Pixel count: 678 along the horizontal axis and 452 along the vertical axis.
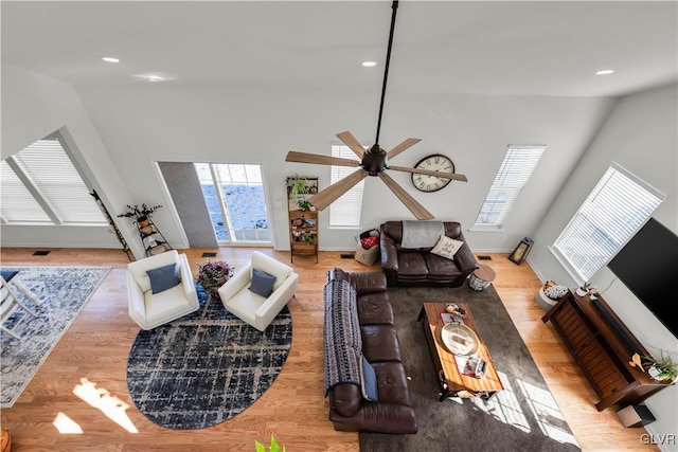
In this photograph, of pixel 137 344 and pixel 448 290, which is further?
pixel 448 290

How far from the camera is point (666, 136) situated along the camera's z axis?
3.72 m

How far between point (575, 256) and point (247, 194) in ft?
20.2

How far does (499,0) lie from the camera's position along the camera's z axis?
1614 mm

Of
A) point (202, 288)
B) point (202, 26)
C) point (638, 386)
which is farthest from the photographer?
point (202, 288)

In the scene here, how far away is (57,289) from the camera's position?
5.06 metres

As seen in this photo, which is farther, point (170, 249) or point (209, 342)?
point (170, 249)

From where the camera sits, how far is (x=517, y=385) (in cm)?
411

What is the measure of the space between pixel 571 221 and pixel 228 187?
6.39 meters

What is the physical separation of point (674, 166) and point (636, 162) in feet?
1.66

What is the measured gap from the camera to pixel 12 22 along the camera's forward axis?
79.0 inches

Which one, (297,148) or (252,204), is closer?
(297,148)

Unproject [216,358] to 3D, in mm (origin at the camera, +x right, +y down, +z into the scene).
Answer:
(-1817, 1966, 4223)

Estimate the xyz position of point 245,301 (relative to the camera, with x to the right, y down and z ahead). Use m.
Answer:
(-1.50, 1.20, 4.55)

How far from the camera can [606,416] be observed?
12.7 ft

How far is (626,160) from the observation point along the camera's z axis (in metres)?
4.24

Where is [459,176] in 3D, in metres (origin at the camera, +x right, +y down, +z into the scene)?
(1.00, -0.41, 2.36)

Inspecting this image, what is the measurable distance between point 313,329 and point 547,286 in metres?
4.26

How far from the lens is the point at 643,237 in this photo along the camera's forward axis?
375cm

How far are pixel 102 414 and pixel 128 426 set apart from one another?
0.41 m

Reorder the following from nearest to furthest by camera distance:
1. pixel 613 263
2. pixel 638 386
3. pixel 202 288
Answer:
pixel 638 386, pixel 613 263, pixel 202 288

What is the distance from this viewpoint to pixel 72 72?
3.44 meters

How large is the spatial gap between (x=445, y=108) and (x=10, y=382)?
7.33 metres
